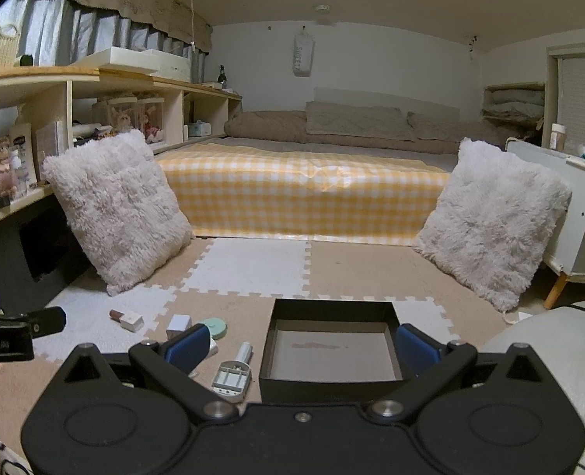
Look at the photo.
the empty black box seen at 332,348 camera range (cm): 44.4
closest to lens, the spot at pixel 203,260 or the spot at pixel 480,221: spot at pixel 480,221
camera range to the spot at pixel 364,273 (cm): 68.0
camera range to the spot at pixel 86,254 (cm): 53.1
